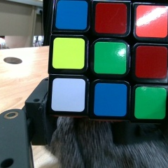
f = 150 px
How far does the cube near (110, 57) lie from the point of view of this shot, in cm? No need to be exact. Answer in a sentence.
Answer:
Its depth is about 8 centimetres.
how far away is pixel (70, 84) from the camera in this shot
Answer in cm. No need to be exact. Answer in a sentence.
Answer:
I'd say 8 centimetres.
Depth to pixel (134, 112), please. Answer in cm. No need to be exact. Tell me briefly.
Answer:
Roughly 7 centimetres.
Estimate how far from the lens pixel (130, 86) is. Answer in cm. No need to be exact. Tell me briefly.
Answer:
Close to 8 centimetres.
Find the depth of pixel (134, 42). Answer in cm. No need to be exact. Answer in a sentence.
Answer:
It's roughly 8 centimetres from the lens.
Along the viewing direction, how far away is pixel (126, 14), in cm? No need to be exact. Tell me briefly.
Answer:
About 8 centimetres.
